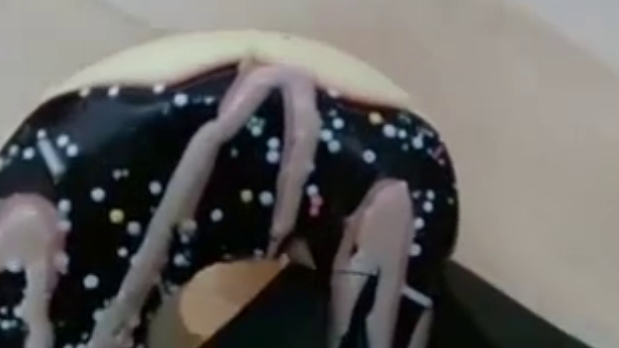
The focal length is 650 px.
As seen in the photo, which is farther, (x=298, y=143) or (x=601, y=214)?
(x=601, y=214)

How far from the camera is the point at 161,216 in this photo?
0.085 meters

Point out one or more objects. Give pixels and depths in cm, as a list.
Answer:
- chocolate-iced donut (171, 224): 8.6 cm

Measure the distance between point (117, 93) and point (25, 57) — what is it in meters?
0.075

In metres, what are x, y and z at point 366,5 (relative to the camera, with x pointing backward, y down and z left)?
(-0.144, -0.037, -0.013)

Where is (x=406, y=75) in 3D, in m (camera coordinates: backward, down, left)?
(-0.145, -0.022, -0.022)

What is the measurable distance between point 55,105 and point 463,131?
92mm

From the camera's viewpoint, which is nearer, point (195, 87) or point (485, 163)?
point (195, 87)

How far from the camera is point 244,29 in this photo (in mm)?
145

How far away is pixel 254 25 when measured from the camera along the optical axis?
0.145 metres

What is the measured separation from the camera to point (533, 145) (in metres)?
0.147

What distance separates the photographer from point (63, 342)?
0.086 meters

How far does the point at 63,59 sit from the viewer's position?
146mm

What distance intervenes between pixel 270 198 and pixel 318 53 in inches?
0.86

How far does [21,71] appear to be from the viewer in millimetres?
146

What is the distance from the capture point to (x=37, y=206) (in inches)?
3.25

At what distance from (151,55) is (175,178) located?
0.018 meters
